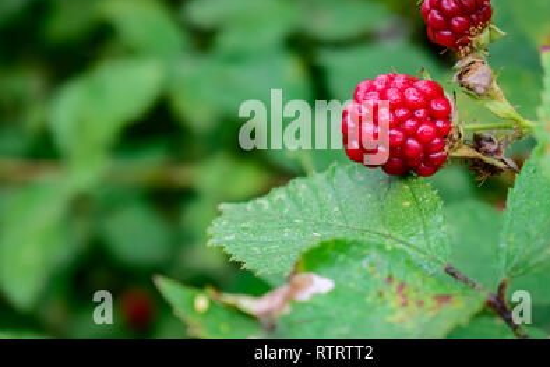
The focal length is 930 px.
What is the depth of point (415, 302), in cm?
13.8
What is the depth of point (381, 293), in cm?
13.8
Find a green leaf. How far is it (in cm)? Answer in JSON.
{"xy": [334, 218], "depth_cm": 16.0}
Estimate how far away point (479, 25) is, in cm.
16.4
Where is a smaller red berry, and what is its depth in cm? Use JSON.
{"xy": [455, 11], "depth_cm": 16.2}
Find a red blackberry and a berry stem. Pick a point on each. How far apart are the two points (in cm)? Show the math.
Red blackberry: pixel (398, 124), depth ≈ 15.9 cm
Berry stem: pixel (503, 109), depth ≈ 15.7 cm
Gap across the image ≈ 1.8 cm
Depth gap = 15.9 − 15.7 = 0.2 cm
Total distance = √(gap across the image² + depth gap²) = √(1.8² + 0.2²) = 1.8 cm
